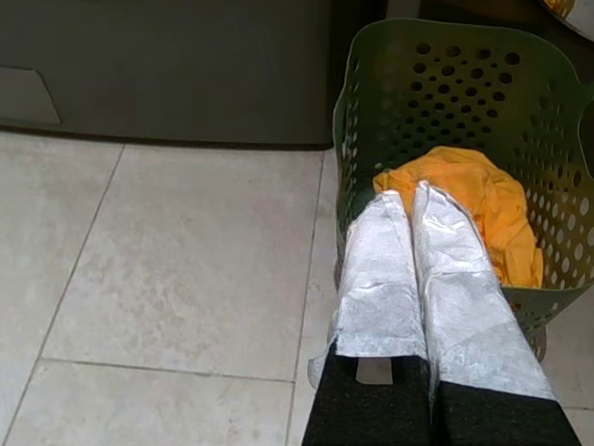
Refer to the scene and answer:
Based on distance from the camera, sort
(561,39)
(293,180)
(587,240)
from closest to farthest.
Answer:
(587,240) < (561,39) < (293,180)

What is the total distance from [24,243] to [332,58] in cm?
53.2

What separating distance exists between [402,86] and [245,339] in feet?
1.354

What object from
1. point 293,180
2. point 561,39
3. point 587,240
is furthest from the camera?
point 293,180

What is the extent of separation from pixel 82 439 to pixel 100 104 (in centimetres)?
49.7

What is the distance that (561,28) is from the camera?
0.689 m

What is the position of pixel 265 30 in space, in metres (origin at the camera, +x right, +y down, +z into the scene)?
(-0.041, -0.268, 0.796)

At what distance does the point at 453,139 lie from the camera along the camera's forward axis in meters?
0.842

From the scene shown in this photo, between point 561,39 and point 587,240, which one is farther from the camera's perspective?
point 561,39

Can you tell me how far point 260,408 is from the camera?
734 mm

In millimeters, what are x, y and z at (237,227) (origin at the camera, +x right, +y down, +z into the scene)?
(-91, 7, 902)

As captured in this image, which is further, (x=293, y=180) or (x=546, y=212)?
(x=293, y=180)

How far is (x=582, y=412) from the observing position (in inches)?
28.56

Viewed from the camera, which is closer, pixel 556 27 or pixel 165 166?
pixel 556 27

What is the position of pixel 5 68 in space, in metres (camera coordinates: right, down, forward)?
(-0.428, -0.229, 0.889)

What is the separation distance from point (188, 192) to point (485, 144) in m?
0.476

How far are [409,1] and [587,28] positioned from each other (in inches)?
8.97

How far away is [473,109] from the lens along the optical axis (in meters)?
0.792

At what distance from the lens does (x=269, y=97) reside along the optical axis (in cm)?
89.4

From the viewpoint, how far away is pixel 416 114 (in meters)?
0.814

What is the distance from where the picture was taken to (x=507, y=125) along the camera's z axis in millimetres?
788

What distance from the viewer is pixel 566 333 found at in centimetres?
79.0

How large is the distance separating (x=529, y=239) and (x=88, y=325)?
0.595m
